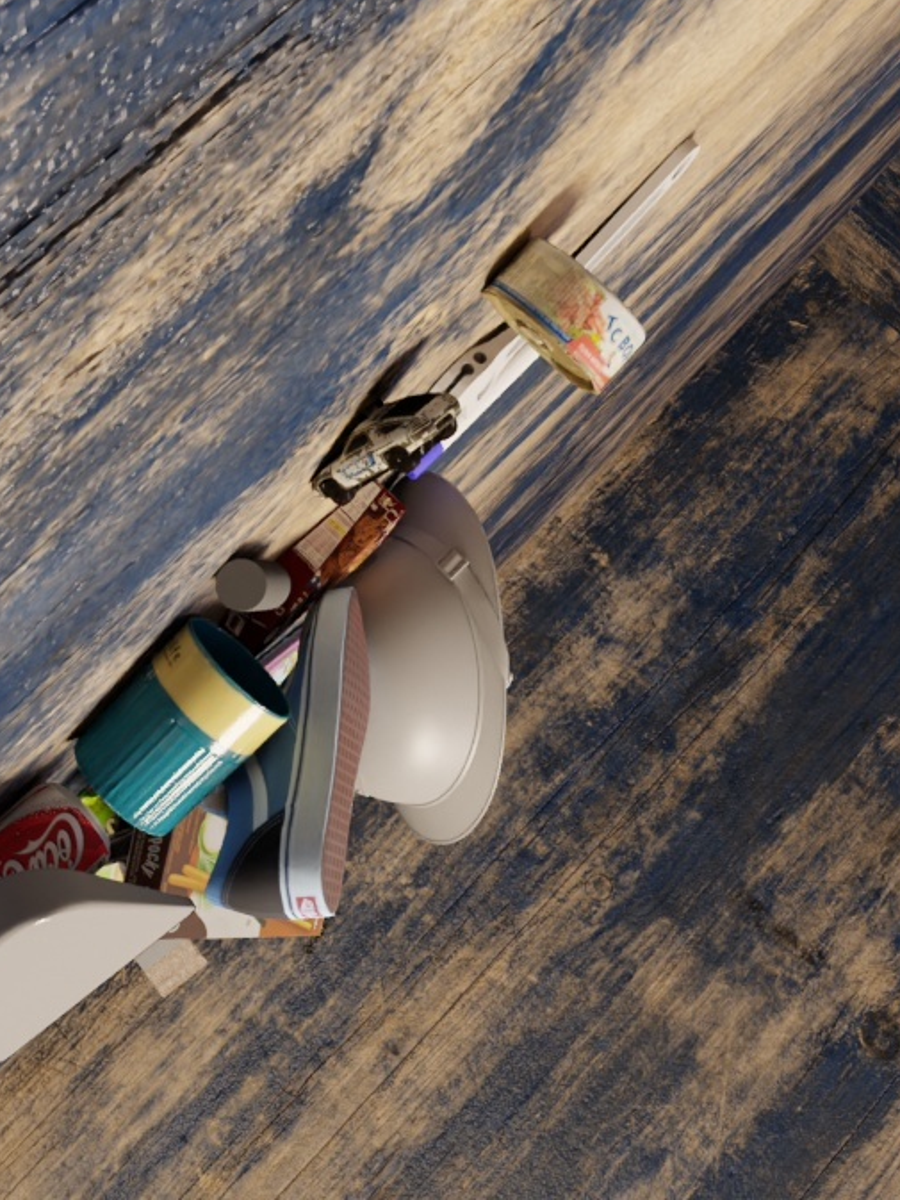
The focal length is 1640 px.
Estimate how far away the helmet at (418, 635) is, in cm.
116.0
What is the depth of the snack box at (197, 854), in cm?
109.3
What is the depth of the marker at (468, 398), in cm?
113.9
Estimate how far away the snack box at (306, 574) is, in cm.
108.2
